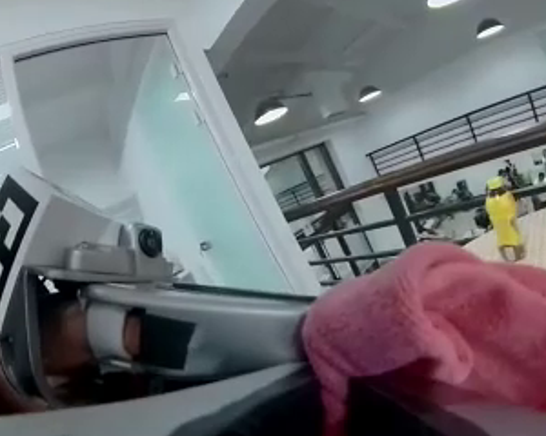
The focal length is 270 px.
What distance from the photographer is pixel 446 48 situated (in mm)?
4353

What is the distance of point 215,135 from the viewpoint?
1.759m

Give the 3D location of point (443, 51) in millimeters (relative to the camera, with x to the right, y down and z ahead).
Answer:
(3323, -3536, 4435)

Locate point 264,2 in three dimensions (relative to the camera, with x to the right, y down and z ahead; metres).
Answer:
(-0.114, -1.362, 1.517)

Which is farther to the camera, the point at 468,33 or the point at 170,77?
the point at 468,33

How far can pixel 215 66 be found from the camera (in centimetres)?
209.9

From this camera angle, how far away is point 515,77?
4.095 metres

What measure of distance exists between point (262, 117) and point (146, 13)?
2.737 metres

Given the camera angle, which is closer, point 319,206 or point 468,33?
point 319,206

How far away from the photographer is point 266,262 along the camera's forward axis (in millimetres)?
1905

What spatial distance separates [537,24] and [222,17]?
6.429 metres

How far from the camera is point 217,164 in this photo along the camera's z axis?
1847 millimetres

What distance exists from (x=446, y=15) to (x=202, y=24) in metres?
5.060

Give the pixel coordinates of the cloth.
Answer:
(454, 322)

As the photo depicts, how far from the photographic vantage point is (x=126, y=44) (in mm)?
1650

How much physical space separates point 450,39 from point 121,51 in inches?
226.78

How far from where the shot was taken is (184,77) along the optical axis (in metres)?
1.734
